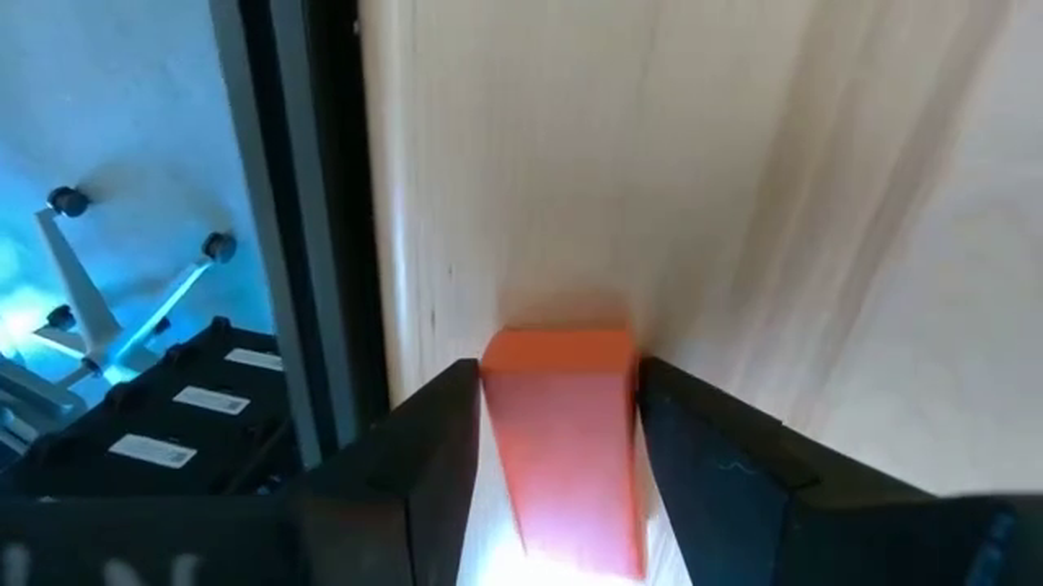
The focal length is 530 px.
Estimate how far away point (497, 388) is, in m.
0.11
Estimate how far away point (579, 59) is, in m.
0.09
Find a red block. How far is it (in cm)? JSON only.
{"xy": [556, 427], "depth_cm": 10.7}
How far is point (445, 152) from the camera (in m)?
0.10
